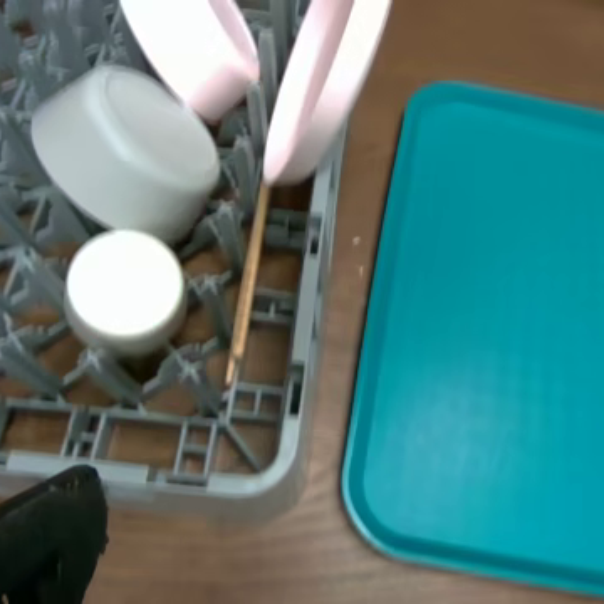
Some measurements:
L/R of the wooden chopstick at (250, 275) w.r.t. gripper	Left.
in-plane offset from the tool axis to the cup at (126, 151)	Left: 0.137 m, up: 0.015 m.
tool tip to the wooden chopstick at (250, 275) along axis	0.274 m.
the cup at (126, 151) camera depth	0.307 m.
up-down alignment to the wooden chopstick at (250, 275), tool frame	Down: 0.075 m.
